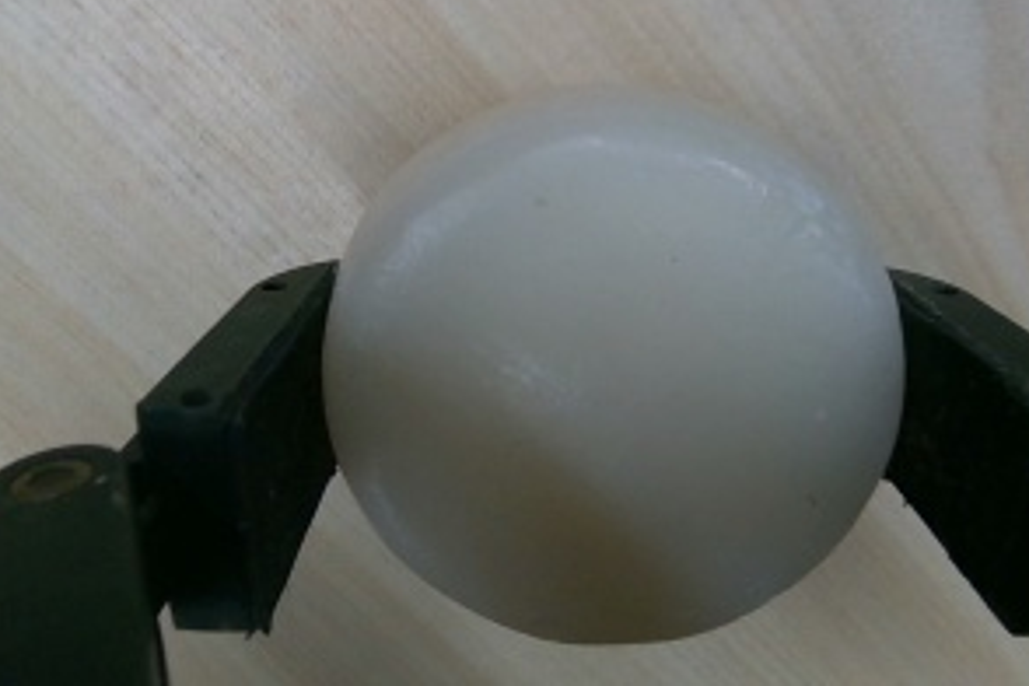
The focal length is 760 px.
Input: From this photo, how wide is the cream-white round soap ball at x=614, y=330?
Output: Roughly 6.2 centimeters.
